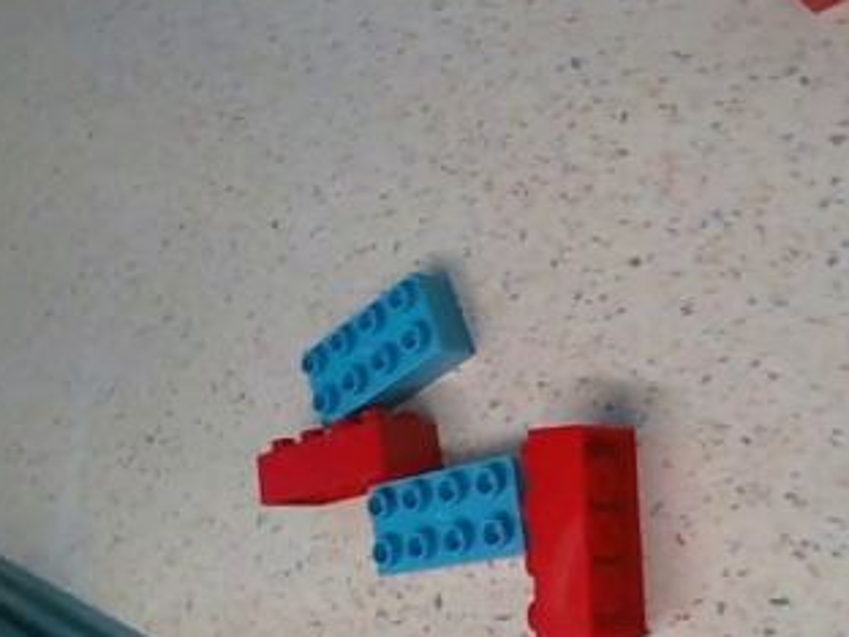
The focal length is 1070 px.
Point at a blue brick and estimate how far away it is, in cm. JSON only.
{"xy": [447, 518], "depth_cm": 35.2}
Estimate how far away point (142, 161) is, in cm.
52.9
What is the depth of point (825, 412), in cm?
29.3
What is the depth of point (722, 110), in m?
0.325
